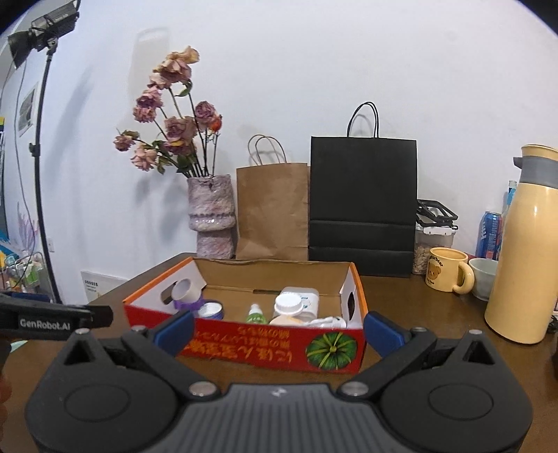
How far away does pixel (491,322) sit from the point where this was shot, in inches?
13.1
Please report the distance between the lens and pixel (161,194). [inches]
33.5
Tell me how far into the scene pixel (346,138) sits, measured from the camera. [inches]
22.1
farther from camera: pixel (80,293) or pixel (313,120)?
pixel (80,293)
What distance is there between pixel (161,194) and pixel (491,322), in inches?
39.8
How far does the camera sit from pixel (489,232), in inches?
22.2
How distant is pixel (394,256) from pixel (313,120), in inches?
16.9
